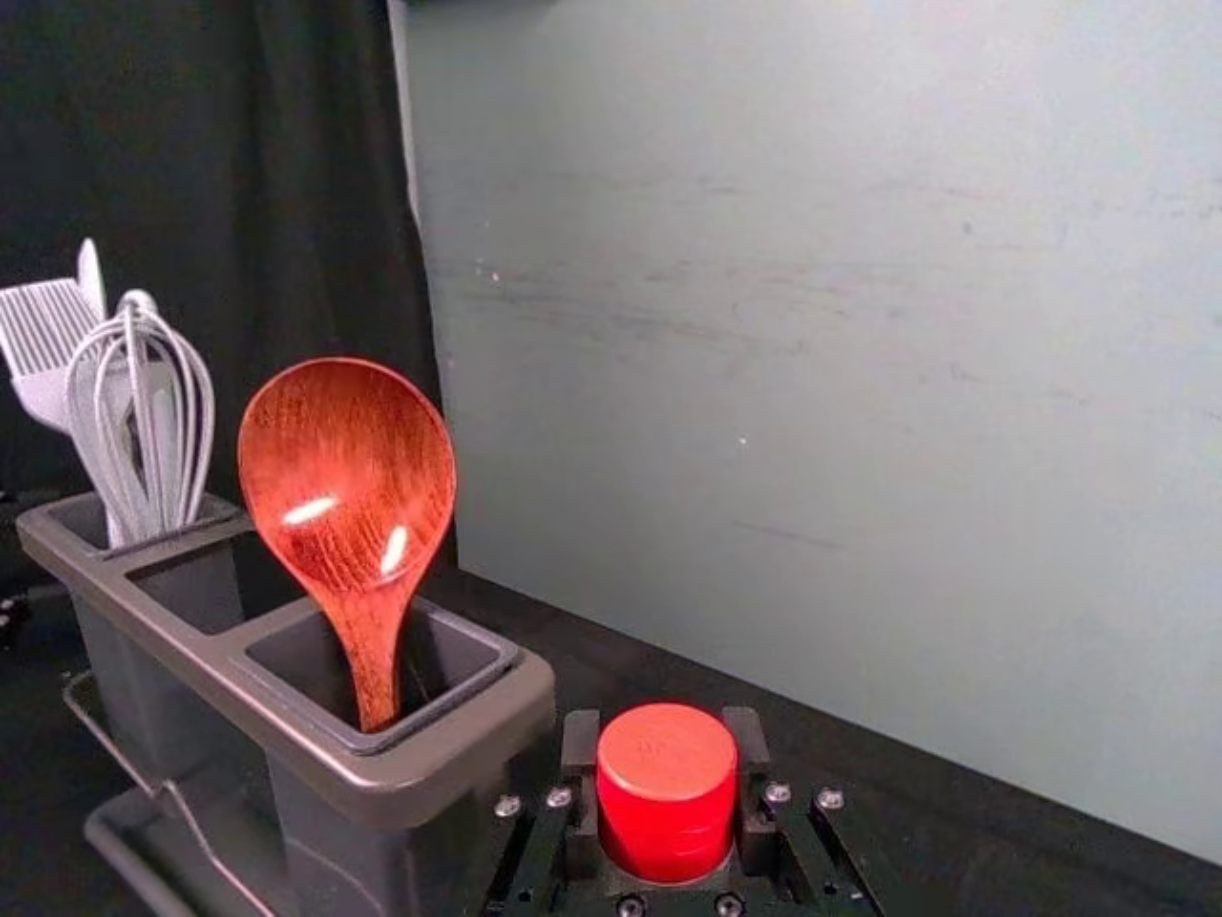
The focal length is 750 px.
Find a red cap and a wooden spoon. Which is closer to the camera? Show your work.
Red cap: at (669, 759), depth: about 13.8 cm
Wooden spoon: at (346, 457), depth: about 22.4 cm
Comparison: 13.8 < 22.4
Closer to the camera: red cap
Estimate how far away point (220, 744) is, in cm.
30.2
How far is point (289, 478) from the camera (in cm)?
21.8
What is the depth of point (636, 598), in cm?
88.4
